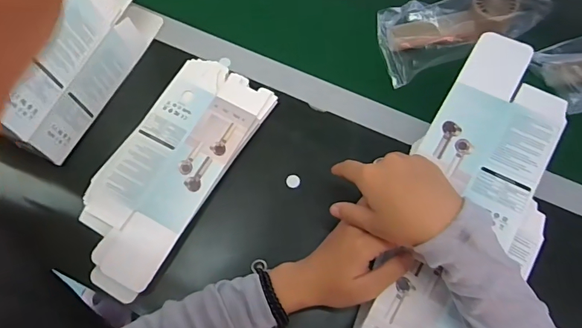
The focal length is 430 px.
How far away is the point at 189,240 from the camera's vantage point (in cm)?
47.0

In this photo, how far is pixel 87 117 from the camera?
0.521 metres

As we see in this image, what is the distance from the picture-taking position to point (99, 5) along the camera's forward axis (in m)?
0.495

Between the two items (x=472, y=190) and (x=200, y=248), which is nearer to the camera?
(x=472, y=190)

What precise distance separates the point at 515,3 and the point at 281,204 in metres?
0.379

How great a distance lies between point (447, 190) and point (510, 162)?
127mm

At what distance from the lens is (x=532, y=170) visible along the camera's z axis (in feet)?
1.338

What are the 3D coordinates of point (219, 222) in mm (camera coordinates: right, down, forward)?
(-80, 66, 480)

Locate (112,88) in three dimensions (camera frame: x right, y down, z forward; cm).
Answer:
(-22.2, -9.3, 54.3)

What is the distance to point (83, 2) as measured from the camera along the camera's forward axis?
48.0cm

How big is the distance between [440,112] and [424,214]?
0.559 ft

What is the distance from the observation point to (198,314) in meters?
0.390

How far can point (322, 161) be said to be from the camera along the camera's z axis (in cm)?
49.9

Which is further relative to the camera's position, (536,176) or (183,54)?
(183,54)

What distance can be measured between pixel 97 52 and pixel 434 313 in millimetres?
462

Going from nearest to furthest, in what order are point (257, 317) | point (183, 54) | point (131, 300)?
1. point (257, 317)
2. point (131, 300)
3. point (183, 54)

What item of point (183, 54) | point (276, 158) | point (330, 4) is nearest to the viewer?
point (276, 158)

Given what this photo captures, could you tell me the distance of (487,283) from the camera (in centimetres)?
30.5

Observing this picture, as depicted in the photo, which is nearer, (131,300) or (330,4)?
(131,300)

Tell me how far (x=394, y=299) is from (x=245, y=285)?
5.44 inches

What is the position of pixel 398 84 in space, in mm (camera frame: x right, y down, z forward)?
(139, -103, 553)

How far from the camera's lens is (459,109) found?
1.443 feet
